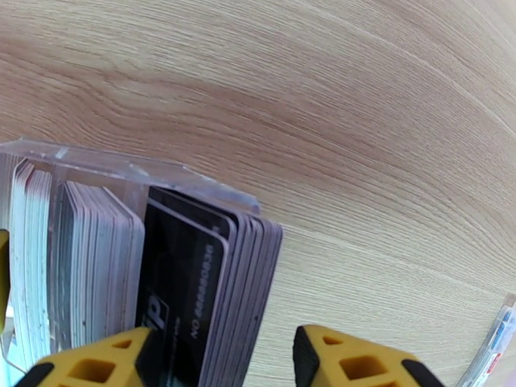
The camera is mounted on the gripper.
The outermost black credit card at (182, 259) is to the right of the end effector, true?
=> nope
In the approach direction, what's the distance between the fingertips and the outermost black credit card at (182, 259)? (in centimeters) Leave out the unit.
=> 0.8
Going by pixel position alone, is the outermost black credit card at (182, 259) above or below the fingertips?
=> above
